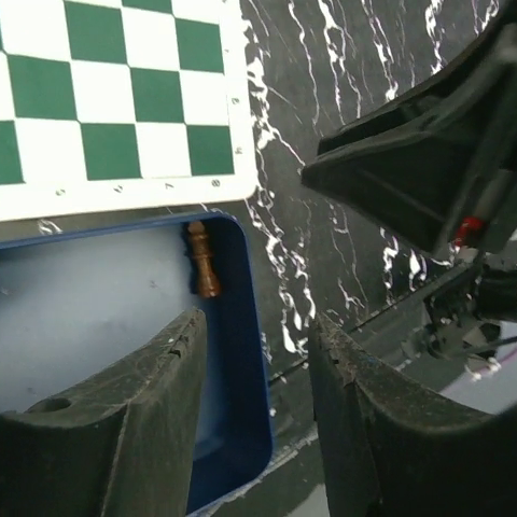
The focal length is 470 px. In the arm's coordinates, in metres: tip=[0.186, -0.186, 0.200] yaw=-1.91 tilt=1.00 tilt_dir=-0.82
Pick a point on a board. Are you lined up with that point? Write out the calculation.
Board: at (9, 110)
Spot straight below the gripper: (89, 281)
Gap right in the image ≈ -0.045 m
Gap up in the image ≈ 0.101 m
Image right, in the arm's axes = (cos(yaw), sin(yaw)) = (cos(-1.91), sin(-1.91)) = (-0.333, -0.943)
Image up, in the arm's axes = (-sin(yaw), cos(yaw)) = (0.943, -0.333)
Move = gap right × image right + gap up × image up = -0.045 × (-0.333, -0.943) + 0.101 × (0.943, -0.333) = (0.110, 0.009) m
New position = tip + move = (0.186, -0.186) + (0.110, 0.009) = (0.296, -0.177) m
Distance to move = √(0.110² + 0.009²) = 0.110 m
Lined up (within 0.02 m)? 0.110 ≥ 0.02, so no
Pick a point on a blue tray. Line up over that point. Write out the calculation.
Blue tray: at (27, 311)
Spot straight below the gripper: (89, 281)
Gap right in the image ≈ -0.036 m
Gap up in the image ≈ -0.017 m
Image right, in the arm's axes = (cos(yaw), sin(yaw)) = (cos(-1.91), sin(-1.91)) = (-0.333, -0.943)
Image up, in the arm's axes = (-sin(yaw), cos(yaw)) = (0.943, -0.333)
Move = gap right × image right + gap up × image up = -0.036 × (-0.333, -0.943) + (-0.017) × (0.943, -0.333) = (-0.004, 0.040) m
New position = tip + move = (0.186, -0.186) + (-0.004, 0.040) = (0.182, -0.146) m
Distance to move = √((-0.004)² + 0.040²) = 0.040 m
Lined up before moving (within 0.02 m)? 0.040 ≥ 0.02, so no
